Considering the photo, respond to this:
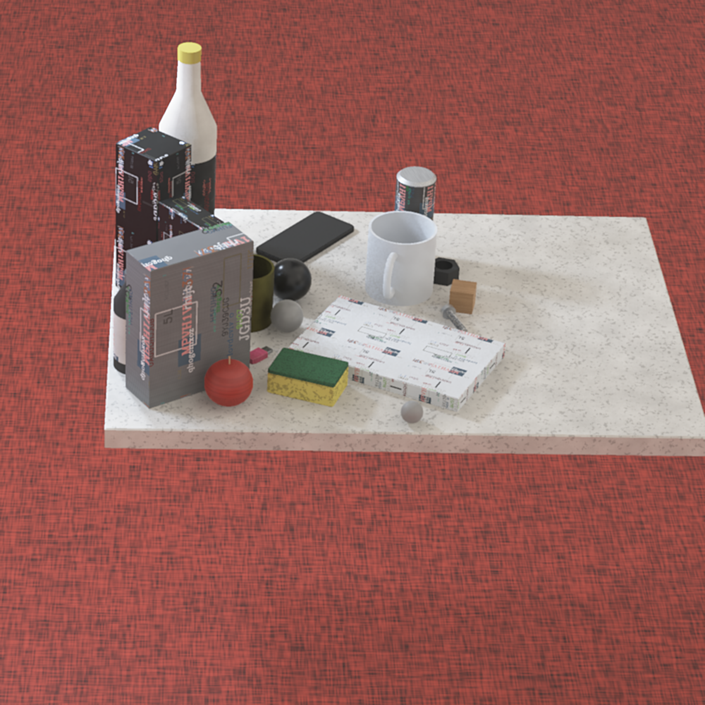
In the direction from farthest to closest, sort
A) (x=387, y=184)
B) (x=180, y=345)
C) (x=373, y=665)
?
(x=387, y=184) → (x=373, y=665) → (x=180, y=345)

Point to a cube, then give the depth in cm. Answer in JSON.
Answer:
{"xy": [463, 296], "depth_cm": 344.3}

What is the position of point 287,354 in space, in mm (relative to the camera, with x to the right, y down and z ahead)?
(-82, 3, 3280)

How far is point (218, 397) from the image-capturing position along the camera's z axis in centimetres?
321.0

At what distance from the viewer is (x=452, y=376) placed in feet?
10.778

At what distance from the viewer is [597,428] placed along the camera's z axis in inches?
127.50

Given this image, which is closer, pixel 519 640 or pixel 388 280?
pixel 388 280

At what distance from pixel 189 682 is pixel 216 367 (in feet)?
2.335

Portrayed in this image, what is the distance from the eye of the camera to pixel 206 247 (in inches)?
124.98

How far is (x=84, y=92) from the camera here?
5.338 m

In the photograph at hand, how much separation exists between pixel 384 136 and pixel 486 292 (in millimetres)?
1772

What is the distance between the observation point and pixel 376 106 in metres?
5.351

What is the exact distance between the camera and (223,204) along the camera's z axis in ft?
16.296

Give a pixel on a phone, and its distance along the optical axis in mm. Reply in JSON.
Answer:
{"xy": [305, 238], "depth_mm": 3588}

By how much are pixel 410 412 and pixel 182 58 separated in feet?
1.886

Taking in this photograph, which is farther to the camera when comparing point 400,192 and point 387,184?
point 387,184

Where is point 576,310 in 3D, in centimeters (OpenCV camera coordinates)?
(29.7, -5.6, 347.7)

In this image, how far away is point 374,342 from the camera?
3343 millimetres

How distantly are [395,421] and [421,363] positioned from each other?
11.1 cm
